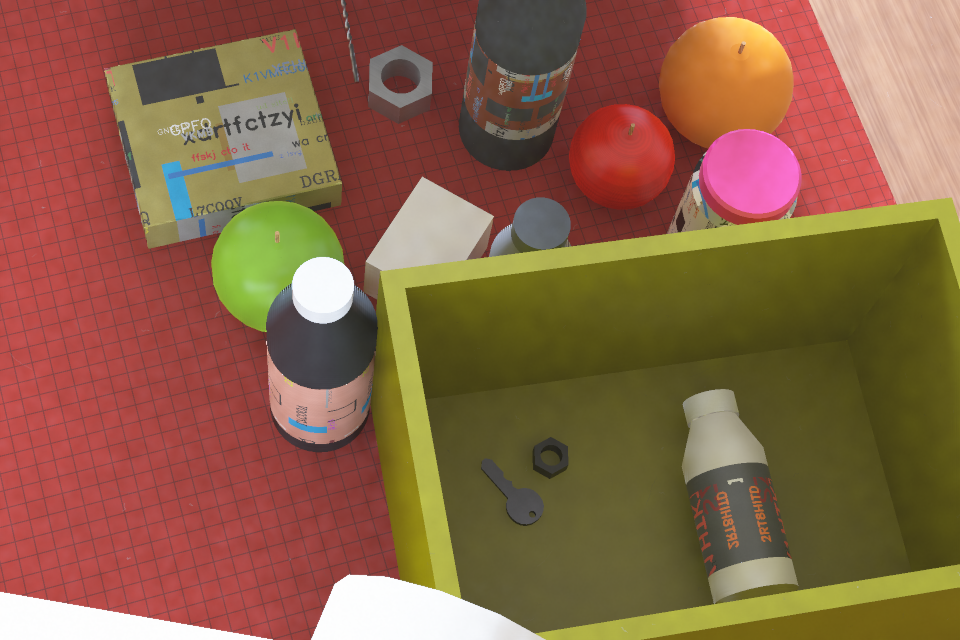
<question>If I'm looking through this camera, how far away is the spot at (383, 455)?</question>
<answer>Approximately 994 millimeters.</answer>
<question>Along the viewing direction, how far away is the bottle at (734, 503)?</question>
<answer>The depth is 977 millimeters.</answer>
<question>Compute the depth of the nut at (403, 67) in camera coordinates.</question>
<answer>Roughly 1109 millimeters from the viewpoint.</answer>
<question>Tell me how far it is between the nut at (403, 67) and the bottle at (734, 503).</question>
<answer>It's about 344 millimeters.</answer>
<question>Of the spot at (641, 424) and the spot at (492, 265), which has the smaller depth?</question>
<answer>the spot at (492, 265)</answer>
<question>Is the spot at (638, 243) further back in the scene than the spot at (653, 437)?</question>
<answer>no</answer>
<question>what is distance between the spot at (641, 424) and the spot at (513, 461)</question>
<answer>Somewhere around 79 millimeters.</answer>
